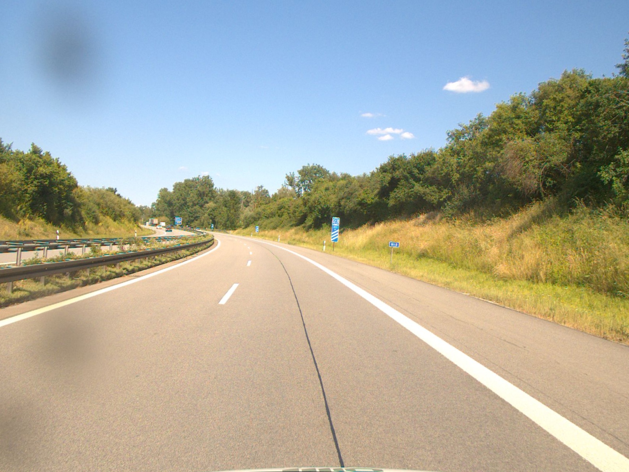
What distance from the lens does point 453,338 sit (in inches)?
374

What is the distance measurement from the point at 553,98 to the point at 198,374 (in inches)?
1174

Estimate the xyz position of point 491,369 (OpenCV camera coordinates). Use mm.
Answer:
(2050, 1477, 7431)

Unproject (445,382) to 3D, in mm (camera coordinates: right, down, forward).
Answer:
(1380, 1478, 6752)

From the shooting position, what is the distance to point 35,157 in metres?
65.5

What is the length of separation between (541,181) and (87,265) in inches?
972

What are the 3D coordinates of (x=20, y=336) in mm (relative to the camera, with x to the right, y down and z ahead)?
(-4559, 1474, 9729)

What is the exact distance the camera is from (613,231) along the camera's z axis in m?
19.6

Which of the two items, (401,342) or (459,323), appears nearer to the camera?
(401,342)

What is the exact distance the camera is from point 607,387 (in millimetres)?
6563

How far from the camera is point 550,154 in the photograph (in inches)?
1228

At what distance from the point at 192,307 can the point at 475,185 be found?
106ft

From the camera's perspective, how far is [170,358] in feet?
26.2

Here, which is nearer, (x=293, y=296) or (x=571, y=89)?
(x=293, y=296)

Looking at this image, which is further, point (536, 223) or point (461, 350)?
point (536, 223)

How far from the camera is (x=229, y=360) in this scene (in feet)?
25.8

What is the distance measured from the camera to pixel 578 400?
19.7 ft

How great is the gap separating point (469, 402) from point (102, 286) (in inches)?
589

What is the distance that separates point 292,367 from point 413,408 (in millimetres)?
2149

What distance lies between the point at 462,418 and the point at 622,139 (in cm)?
2617

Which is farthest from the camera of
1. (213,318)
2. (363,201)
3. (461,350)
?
(363,201)

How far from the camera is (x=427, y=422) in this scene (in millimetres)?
5217

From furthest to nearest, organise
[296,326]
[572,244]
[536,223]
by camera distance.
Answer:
[536,223] > [572,244] > [296,326]
